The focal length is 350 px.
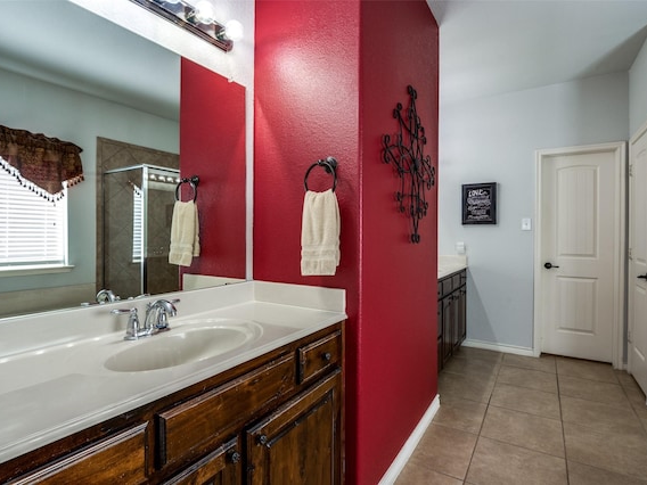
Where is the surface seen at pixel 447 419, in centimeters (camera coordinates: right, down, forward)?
(82, 117, 228)

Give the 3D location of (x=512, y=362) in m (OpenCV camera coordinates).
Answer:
(1.79, 1.14, 3.24)

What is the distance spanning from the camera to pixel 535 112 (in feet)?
10.9

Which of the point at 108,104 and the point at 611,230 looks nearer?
the point at 108,104

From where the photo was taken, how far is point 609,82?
303 cm

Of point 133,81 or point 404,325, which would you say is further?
point 404,325

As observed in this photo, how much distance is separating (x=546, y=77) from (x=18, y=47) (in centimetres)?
372

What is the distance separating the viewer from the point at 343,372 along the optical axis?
144 centimetres

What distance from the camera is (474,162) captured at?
362 cm

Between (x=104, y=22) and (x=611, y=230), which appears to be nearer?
(x=104, y=22)

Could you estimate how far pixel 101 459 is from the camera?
2.18ft

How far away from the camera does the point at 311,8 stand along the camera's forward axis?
5.24ft

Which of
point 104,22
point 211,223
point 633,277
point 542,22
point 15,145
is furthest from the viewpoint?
point 633,277

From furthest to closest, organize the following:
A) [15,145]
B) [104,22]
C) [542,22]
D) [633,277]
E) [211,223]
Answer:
[633,277] > [542,22] > [211,223] > [104,22] > [15,145]

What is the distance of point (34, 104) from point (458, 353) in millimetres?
3644

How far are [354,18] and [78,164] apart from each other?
120 centimetres

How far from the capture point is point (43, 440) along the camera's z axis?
58 cm

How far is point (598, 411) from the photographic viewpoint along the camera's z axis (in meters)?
2.34

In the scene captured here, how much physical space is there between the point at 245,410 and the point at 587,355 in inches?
142

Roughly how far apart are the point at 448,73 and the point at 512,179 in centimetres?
121

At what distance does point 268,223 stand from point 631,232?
122 inches

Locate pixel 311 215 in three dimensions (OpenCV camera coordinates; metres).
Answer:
(-0.05, -0.11, 1.44)

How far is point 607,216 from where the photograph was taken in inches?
122
